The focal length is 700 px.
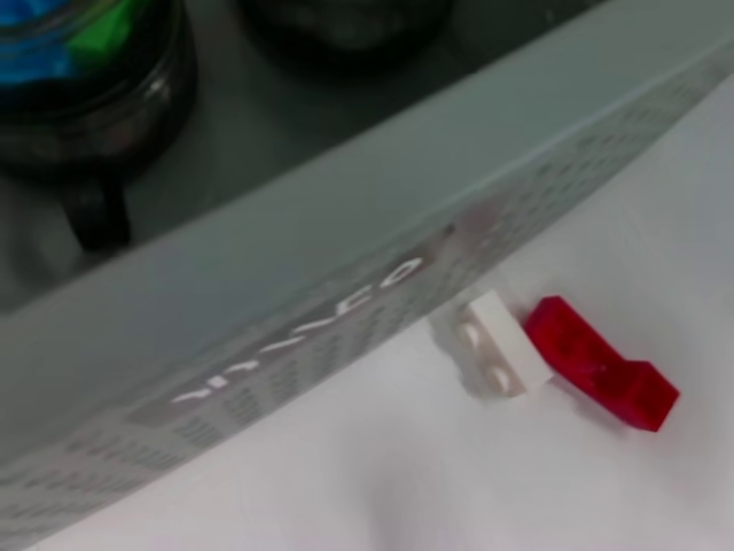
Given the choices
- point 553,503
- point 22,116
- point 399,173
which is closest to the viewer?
point 399,173

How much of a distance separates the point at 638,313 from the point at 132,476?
16.0cm

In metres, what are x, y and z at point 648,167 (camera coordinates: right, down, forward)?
(0.099, -0.039, 0.241)

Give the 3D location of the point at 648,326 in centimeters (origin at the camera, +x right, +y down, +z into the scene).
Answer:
(9.2, 1.5, 22.5)

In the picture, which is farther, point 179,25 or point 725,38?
point 179,25

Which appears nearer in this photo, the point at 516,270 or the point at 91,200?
the point at 91,200

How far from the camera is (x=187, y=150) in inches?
8.90

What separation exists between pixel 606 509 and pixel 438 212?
17.5 cm

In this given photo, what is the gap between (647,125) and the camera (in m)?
0.15

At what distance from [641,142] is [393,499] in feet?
0.39

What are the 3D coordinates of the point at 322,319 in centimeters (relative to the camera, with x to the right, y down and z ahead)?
(-0.6, 0.7, 11.4)

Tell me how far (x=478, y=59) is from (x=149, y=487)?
0.576 ft

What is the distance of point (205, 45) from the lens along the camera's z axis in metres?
0.24

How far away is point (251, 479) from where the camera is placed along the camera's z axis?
0.20 meters

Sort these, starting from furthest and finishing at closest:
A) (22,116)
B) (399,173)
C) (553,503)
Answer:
(553,503) → (22,116) → (399,173)

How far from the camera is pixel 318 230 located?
61mm

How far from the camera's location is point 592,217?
0.23m

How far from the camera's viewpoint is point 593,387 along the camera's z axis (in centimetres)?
21.0

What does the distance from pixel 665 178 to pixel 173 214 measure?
0.16 metres

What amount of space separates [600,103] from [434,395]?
0.506ft

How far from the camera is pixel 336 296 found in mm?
103

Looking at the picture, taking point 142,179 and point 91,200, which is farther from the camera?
point 142,179

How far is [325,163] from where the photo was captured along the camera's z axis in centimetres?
6.3
